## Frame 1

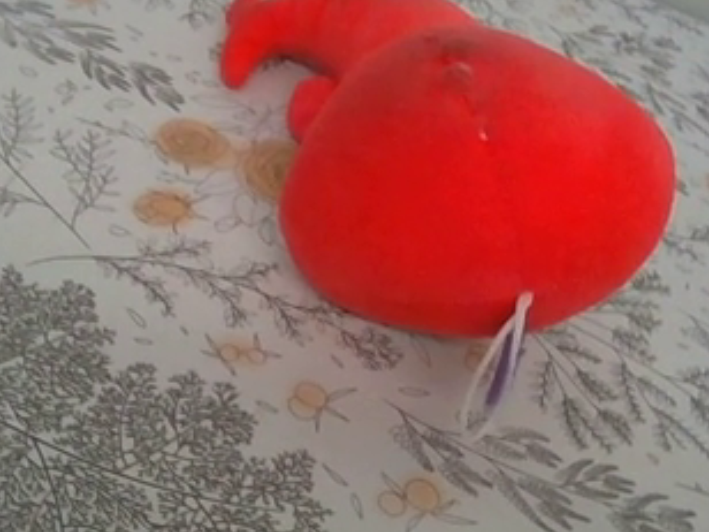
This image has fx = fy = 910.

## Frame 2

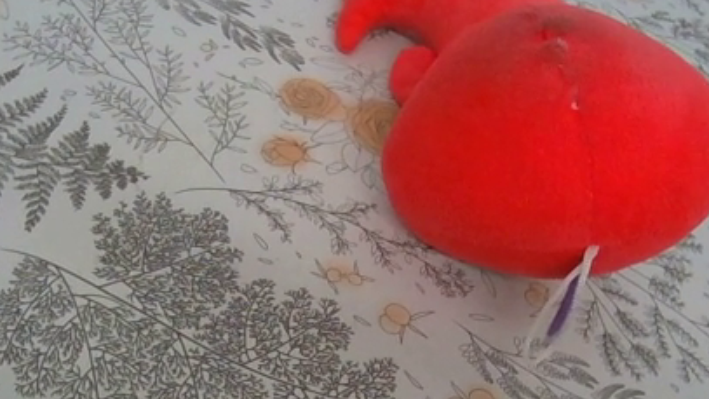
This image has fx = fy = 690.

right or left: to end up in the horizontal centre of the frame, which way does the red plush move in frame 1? Left
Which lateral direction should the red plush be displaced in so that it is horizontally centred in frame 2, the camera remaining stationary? Left
